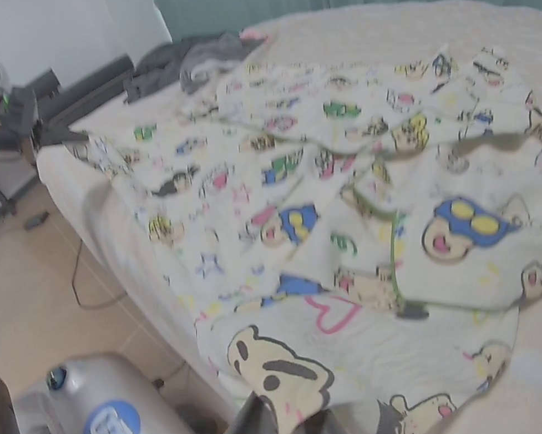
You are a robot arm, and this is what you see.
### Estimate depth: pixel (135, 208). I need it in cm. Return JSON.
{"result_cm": 31.6}

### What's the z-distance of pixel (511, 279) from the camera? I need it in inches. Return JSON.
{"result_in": 4.7}

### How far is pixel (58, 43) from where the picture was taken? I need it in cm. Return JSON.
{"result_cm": 179.4}

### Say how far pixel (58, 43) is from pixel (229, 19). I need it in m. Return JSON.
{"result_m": 1.401}

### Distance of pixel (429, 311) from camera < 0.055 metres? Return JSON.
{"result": false}

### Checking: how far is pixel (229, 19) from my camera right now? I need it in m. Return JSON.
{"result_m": 1.969}

